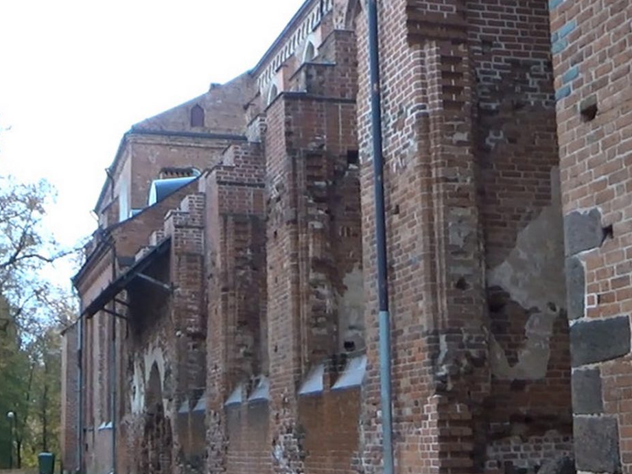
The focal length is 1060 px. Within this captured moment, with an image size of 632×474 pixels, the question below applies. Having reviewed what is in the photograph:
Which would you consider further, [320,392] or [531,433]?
[320,392]

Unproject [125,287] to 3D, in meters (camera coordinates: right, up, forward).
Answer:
(-5.32, -1.41, 29.89)

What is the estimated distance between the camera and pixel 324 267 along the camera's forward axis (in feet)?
52.5

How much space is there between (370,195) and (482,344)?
2489 mm

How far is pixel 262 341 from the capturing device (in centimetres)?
2069

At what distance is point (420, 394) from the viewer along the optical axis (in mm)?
11373

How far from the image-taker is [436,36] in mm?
11868

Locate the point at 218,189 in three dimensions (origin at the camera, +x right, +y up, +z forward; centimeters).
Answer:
(-194, 94, 2127)

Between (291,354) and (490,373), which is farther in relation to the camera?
(291,354)

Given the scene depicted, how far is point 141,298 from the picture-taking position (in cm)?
3131

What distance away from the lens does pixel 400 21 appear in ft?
39.5

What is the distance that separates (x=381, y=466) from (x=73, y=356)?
40.2 meters

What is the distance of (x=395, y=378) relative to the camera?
39.2 feet

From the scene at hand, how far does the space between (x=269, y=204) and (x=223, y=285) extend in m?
3.80

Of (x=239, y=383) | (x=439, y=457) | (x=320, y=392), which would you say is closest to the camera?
(x=439, y=457)

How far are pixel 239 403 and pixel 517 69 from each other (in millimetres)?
9589

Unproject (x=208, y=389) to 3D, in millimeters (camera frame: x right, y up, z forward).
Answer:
(-2207, -3144, 21746)

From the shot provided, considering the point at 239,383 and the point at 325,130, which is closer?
the point at 325,130

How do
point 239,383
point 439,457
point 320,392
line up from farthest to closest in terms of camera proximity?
point 239,383 → point 320,392 → point 439,457

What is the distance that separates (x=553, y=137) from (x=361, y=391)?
384 centimetres

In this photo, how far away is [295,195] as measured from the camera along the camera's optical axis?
16.2m

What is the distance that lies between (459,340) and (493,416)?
2.98 feet

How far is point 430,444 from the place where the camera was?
11.1 meters
